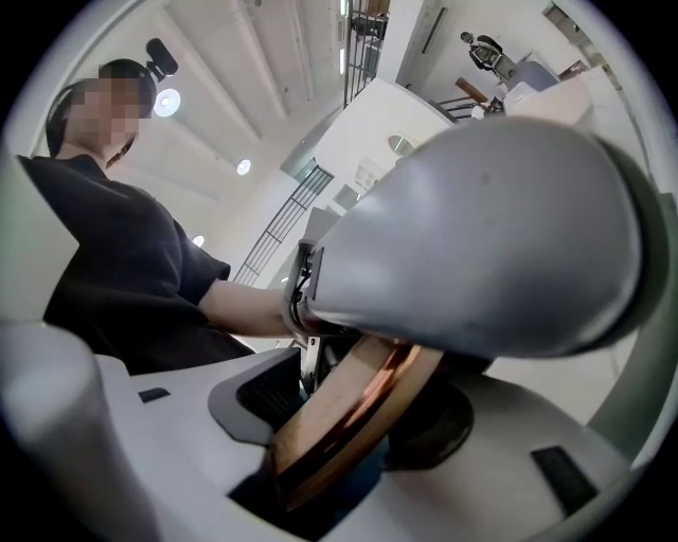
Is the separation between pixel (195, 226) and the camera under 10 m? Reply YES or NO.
YES
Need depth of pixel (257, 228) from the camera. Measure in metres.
5.551 m
